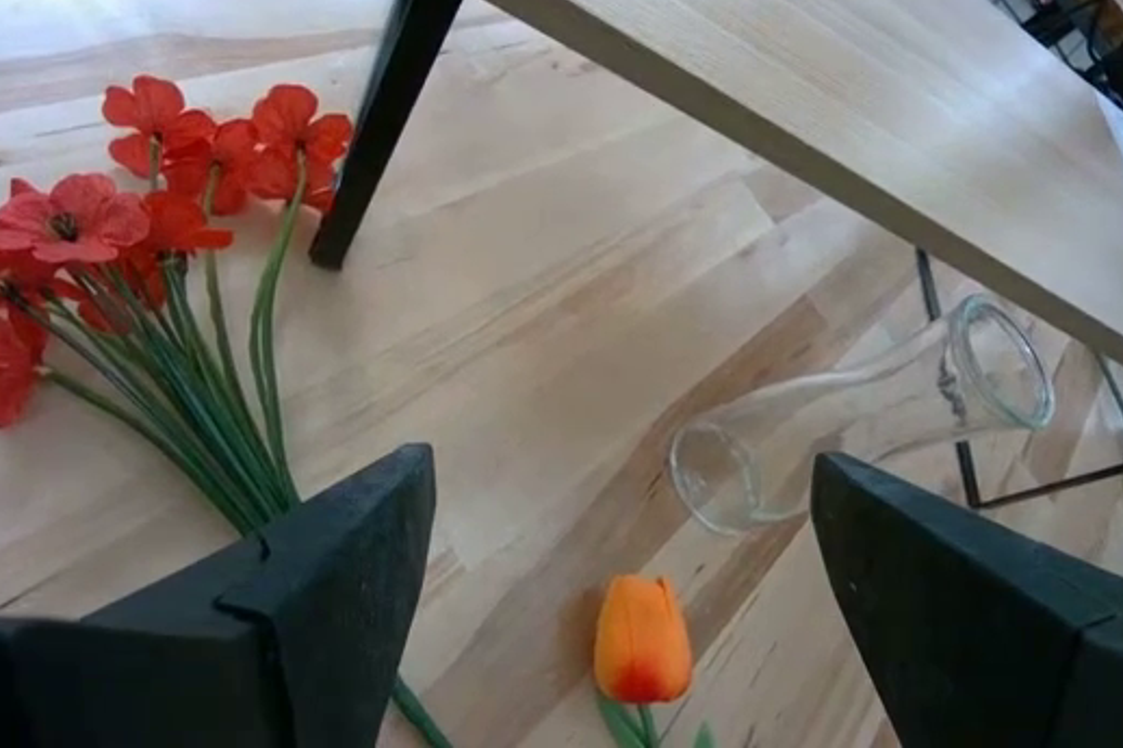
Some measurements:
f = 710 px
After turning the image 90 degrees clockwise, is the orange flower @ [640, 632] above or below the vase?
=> Above
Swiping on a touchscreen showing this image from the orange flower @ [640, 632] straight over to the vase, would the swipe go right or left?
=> Right
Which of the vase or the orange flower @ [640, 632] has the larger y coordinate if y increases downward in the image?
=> The orange flower
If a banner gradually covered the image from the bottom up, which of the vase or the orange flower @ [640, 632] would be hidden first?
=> The orange flower
